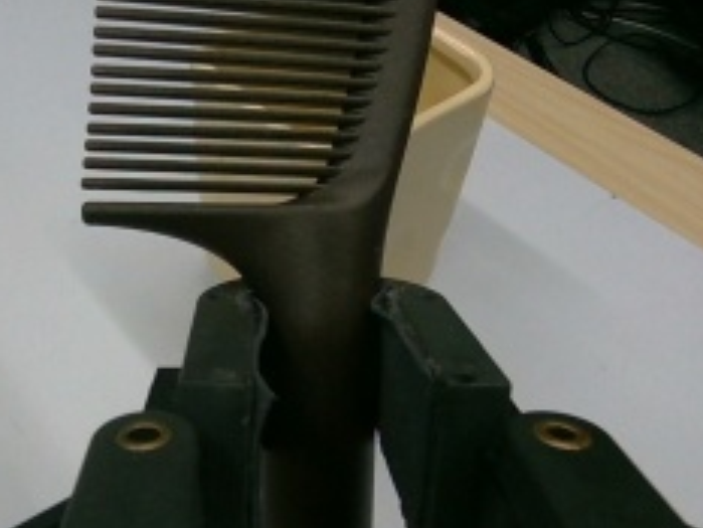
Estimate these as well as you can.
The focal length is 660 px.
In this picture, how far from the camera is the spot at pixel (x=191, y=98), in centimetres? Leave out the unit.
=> 9.0
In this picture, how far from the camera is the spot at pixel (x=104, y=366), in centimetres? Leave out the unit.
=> 25.6
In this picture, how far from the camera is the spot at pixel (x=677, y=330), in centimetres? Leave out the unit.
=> 30.3
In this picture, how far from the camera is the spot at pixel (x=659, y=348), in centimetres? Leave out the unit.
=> 29.5
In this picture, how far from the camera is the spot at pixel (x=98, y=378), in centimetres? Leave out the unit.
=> 25.2
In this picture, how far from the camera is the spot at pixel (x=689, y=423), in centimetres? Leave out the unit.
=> 27.3
